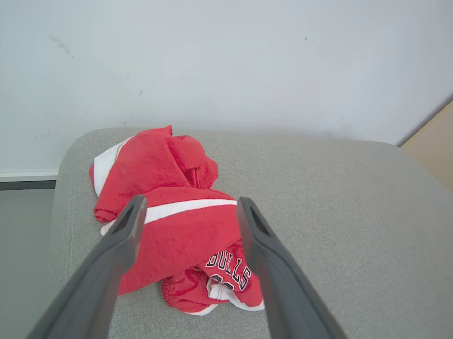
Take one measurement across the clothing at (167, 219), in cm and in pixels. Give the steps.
Actual size ≈ 21.4 cm
Endpoints: (143, 131), (195, 315)
Size in pixels = √((195 - 143)² + (315 - 131)²) = 191 px
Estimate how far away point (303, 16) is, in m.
0.469
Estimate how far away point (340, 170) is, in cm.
53.5
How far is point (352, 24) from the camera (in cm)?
49.8
